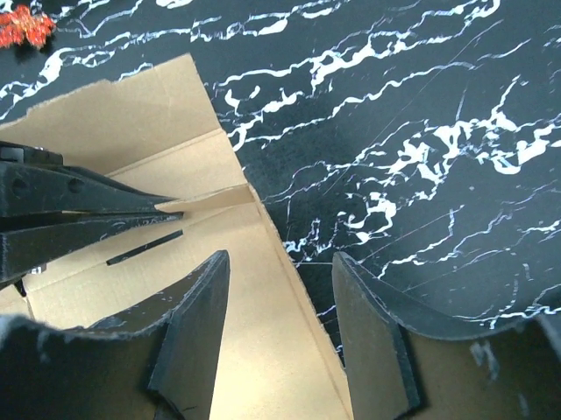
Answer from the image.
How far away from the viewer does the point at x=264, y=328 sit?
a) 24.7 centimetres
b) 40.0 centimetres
a
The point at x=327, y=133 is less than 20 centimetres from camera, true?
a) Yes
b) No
b
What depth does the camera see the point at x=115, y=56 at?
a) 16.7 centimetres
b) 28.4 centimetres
b
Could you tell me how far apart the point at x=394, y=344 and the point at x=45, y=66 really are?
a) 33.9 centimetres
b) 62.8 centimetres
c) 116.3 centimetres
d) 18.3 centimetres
a
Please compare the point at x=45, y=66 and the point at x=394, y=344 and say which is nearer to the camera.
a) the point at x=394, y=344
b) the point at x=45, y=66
a
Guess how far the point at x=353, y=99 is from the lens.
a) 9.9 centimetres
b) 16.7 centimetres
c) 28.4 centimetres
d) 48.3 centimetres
c
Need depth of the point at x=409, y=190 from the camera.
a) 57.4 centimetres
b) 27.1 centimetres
b
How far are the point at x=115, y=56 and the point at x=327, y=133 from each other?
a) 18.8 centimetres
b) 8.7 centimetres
a
